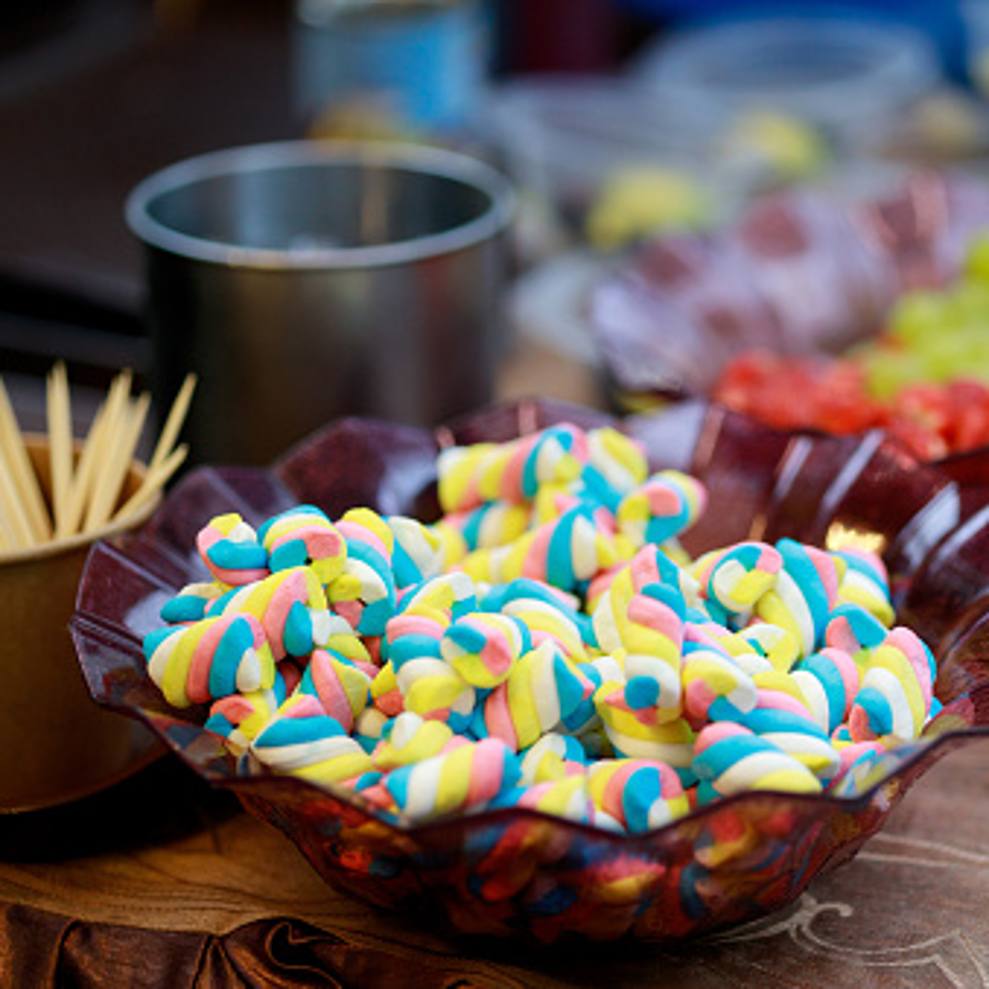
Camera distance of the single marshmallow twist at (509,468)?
73.6 centimeters
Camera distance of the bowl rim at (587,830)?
59.0 centimeters
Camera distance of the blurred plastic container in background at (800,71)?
146.4 centimeters
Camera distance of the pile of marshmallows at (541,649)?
62.9 centimeters
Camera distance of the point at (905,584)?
73.6 centimeters
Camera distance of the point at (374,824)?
60.3 centimeters
